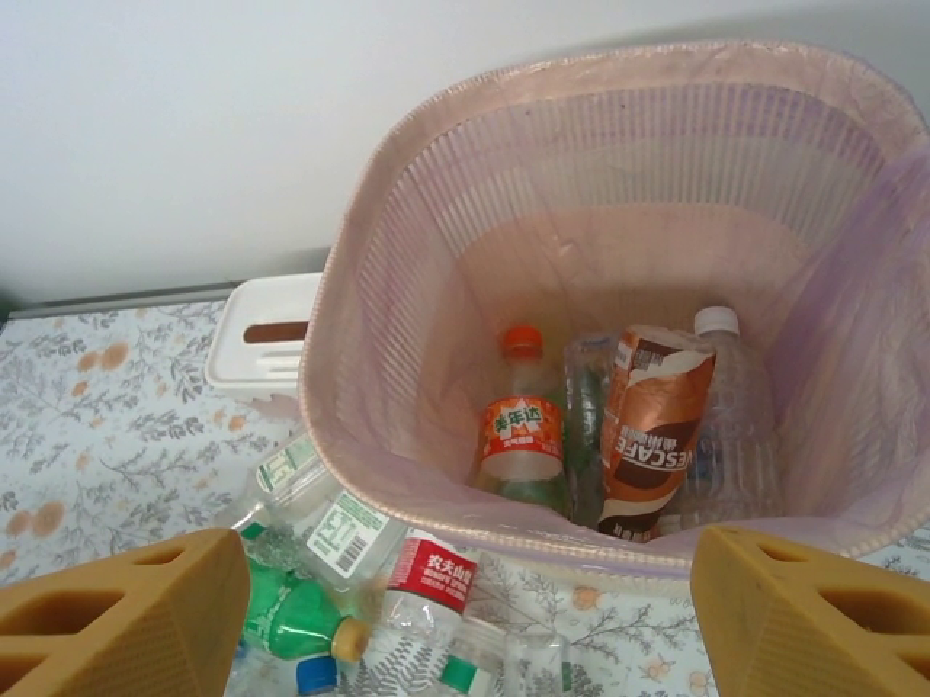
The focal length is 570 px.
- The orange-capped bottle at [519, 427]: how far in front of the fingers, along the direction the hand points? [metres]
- 0.260 metres
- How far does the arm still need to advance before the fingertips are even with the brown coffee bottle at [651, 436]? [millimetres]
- 206 millimetres
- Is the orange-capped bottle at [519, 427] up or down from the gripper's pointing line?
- down
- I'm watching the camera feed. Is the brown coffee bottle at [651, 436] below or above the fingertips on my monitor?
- above
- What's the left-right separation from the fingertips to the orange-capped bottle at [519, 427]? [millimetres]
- right by 36 millimetres
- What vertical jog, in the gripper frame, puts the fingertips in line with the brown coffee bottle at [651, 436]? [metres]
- down by 0.121 metres
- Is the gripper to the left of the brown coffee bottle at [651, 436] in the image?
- yep
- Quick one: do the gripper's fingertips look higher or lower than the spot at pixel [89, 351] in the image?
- lower
